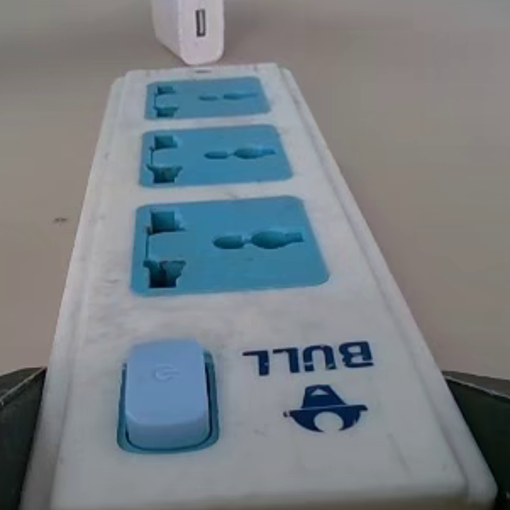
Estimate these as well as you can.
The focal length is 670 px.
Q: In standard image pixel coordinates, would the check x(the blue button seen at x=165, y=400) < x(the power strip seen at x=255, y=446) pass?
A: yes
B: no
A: A
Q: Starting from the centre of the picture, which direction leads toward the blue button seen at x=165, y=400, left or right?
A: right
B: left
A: B
